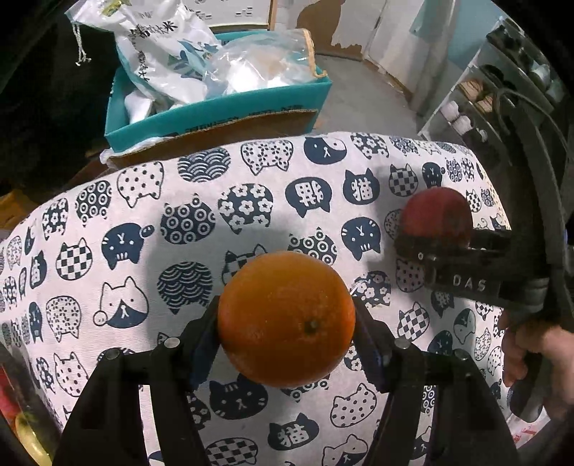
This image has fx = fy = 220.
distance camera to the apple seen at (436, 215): 14.3 centimetres
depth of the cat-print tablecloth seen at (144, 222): 13.9 centimetres
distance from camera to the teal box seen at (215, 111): 24.5 centimetres
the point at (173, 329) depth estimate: 12.8 centimetres
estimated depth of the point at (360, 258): 17.5 centimetres
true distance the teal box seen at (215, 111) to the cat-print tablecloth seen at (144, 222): 19.1 centimetres
